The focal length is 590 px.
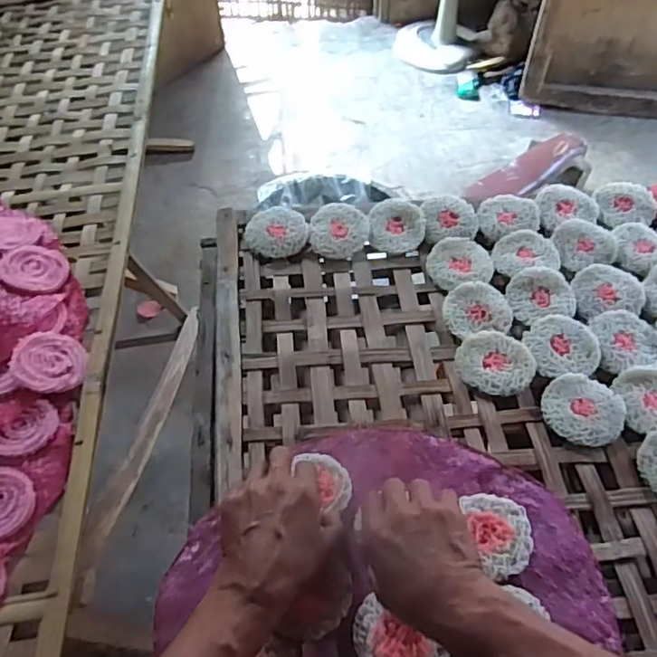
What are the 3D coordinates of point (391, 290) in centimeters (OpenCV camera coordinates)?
(7.5, -4.6, 70.1)

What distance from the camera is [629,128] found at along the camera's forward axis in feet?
6.97

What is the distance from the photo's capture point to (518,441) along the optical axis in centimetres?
59.2

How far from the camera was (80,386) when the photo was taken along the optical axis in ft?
2.13

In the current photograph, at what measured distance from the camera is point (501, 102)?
2210 mm

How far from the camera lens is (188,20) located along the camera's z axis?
7.273 ft

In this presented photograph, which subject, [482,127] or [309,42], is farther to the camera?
[309,42]

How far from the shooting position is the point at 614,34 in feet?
6.38

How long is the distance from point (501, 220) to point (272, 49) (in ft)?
6.68

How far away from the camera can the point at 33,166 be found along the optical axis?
85.5 centimetres

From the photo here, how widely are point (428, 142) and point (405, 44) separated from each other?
0.52 m

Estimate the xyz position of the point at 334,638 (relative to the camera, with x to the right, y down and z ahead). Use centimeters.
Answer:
(0.5, 26.5, 50.4)

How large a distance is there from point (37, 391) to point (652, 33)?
2146 millimetres

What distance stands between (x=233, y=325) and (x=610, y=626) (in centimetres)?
46.3

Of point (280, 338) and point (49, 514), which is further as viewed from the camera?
point (280, 338)

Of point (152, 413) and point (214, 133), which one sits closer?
point (152, 413)

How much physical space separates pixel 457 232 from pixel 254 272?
0.837 ft

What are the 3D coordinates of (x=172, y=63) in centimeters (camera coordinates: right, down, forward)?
(-59.5, -100.9, 224.3)

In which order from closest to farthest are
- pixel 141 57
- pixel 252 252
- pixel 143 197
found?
pixel 252 252, pixel 141 57, pixel 143 197

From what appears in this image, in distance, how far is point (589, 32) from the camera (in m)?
1.95

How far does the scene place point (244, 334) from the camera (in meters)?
0.67

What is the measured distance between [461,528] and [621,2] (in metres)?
2.01

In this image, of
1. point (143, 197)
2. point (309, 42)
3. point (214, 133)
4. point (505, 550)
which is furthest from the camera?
point (309, 42)
